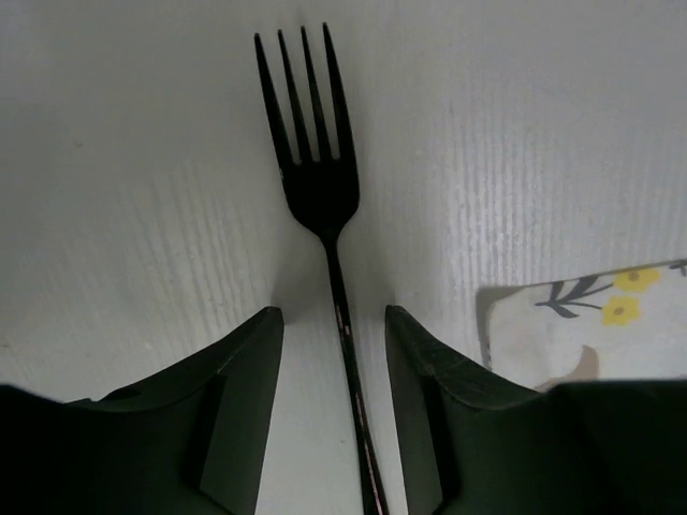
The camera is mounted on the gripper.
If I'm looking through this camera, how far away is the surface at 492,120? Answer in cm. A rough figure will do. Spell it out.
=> twelve centimetres
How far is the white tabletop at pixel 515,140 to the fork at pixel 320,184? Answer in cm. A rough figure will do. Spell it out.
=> six centimetres
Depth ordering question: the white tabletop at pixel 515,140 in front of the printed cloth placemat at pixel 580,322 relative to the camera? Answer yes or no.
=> yes
